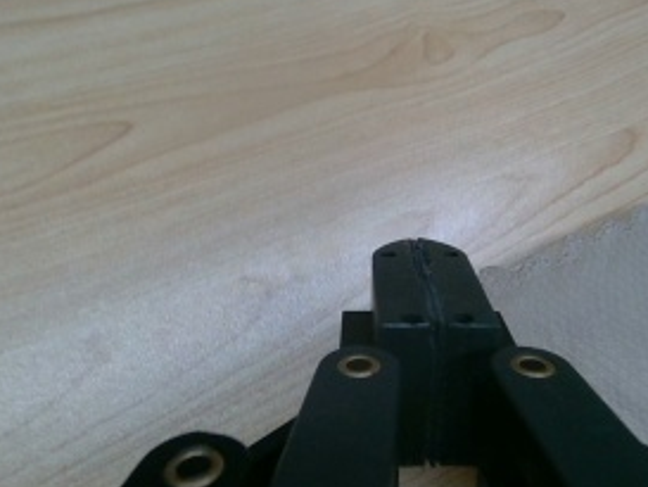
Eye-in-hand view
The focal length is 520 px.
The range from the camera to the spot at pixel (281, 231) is 145 millimeters.
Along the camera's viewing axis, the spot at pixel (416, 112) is 167 millimeters out.
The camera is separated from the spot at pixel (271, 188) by 151 millimeters.
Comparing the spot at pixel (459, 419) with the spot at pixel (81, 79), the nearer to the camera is the spot at pixel (459, 419).
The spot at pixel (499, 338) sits 82 millimeters from the camera.
